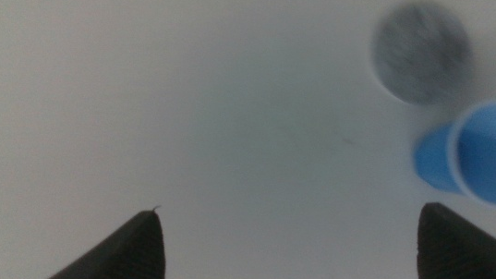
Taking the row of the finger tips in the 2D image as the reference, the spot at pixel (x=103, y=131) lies above it.
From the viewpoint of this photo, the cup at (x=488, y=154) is 30.2 centimetres away.
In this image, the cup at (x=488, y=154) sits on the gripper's right.
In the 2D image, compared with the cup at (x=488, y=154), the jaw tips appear lower.
